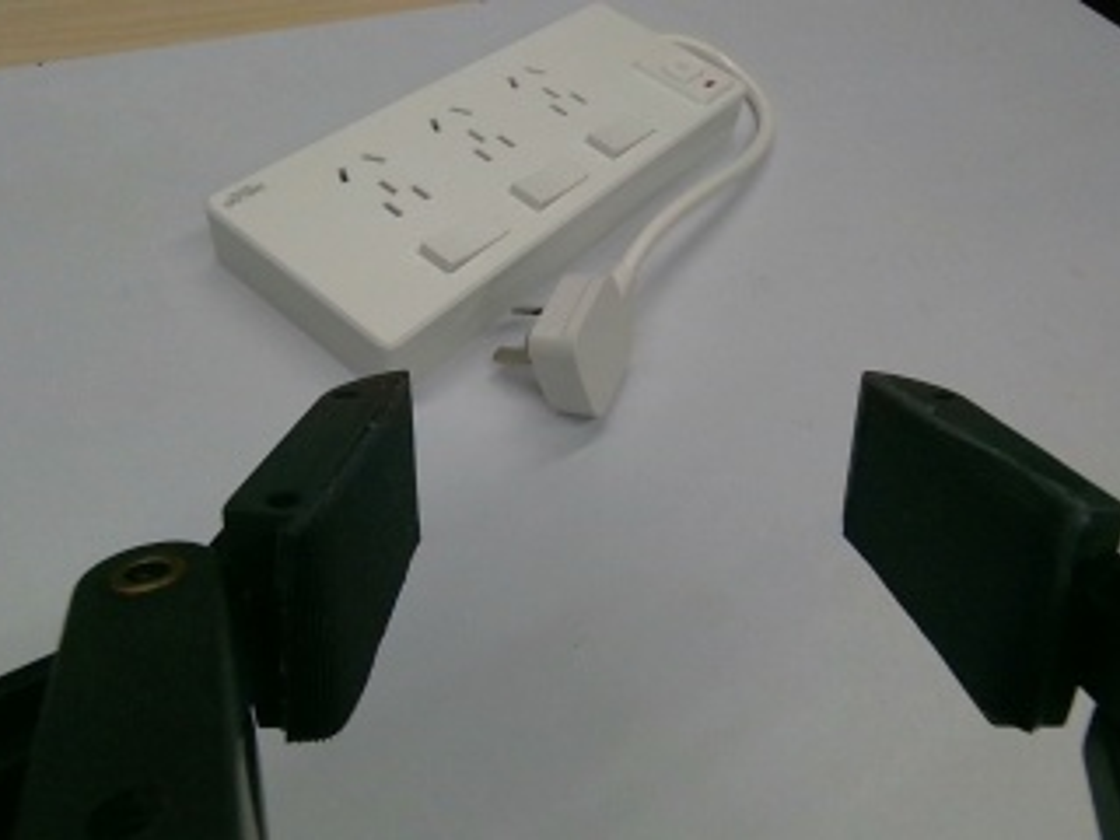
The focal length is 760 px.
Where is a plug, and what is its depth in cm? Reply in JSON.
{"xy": [579, 344], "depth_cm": 22.2}
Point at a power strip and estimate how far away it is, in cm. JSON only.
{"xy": [397, 229], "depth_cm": 24.7}
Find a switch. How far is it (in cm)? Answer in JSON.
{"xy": [558, 180], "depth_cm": 27.1}
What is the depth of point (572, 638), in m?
0.21
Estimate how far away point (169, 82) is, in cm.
31.0
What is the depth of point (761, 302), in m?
0.29
